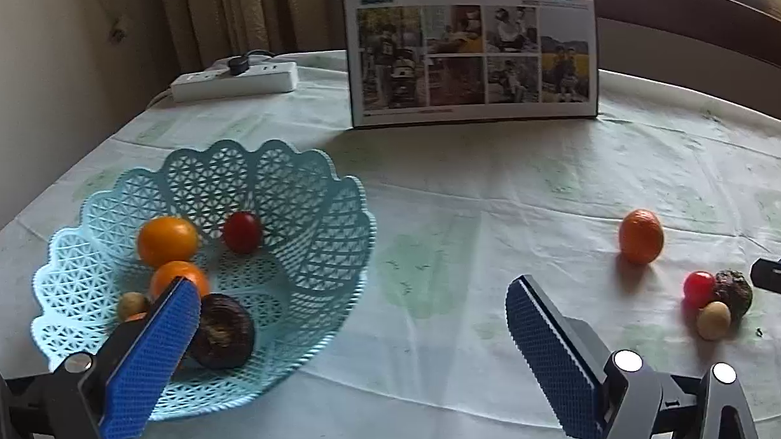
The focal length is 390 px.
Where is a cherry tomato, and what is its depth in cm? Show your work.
Pixel: (243, 231)
Edges: (238, 254), (247, 211)
Span in pixels = √((247 − 238)² + (254 − 211)²) = 44 px
Real span ≈ 3.1 cm
Distance = focal length × real span / span in pixels = 390 × 3.1 / 44 = 27.5 cm
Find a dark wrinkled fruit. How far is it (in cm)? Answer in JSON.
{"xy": [224, 330], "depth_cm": 18.9}
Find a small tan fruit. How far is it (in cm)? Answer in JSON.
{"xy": [132, 304], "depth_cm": 20.1}
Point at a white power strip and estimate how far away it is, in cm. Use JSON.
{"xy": [236, 79], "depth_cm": 51.1}
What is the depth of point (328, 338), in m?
0.152
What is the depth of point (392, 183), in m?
0.328
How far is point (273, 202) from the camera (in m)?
0.284
